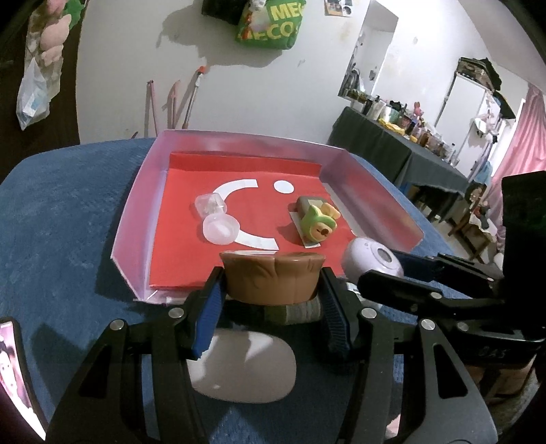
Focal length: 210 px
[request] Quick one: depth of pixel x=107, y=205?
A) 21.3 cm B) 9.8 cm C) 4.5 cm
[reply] A
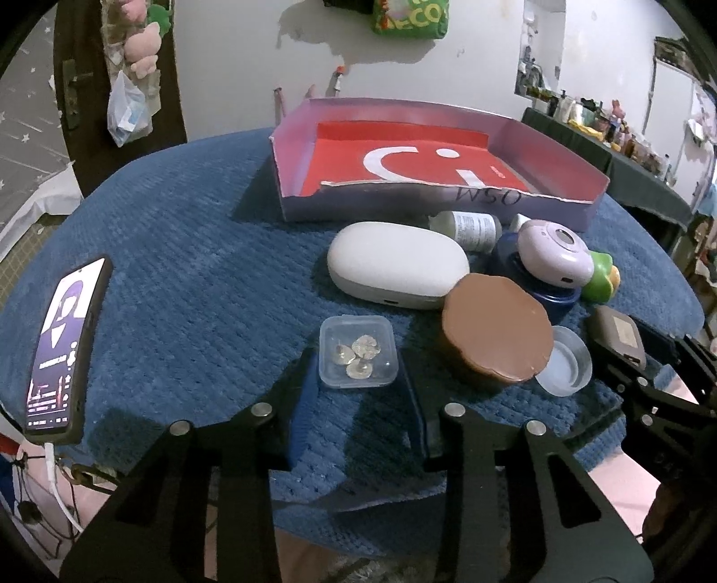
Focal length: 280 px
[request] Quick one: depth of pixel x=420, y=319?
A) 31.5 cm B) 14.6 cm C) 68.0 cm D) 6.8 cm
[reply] B
